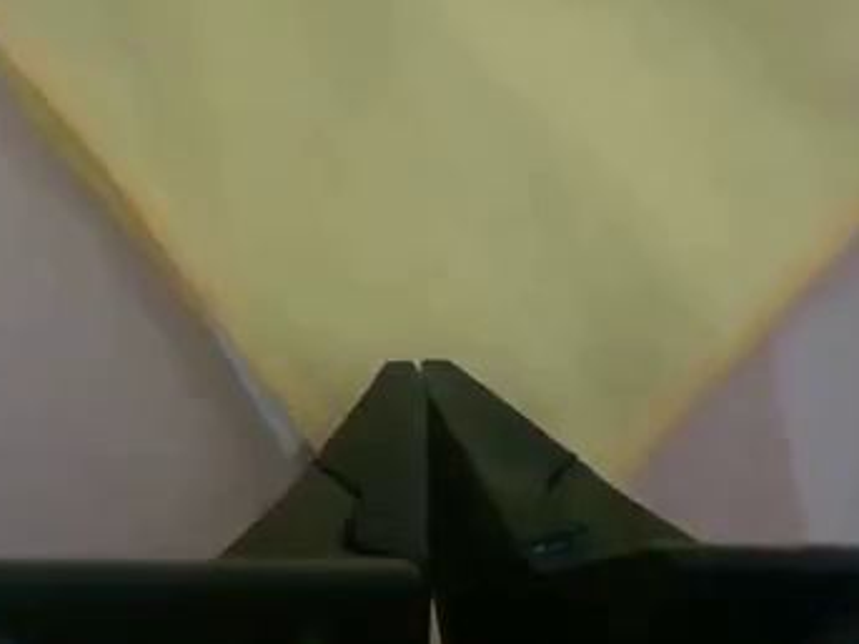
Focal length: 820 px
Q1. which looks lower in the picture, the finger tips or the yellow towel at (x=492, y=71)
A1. In the picture, the finger tips appear lower than the yellow towel at (x=492, y=71).

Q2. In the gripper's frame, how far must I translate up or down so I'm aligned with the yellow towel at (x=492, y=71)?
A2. It's 3.5 centimeters up.

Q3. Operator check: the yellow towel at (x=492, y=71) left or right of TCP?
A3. Pretty sure it's right.

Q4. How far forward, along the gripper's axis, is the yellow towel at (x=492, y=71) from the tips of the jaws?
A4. About 4.8 centimeters.

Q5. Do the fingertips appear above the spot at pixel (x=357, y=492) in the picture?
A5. Yes.

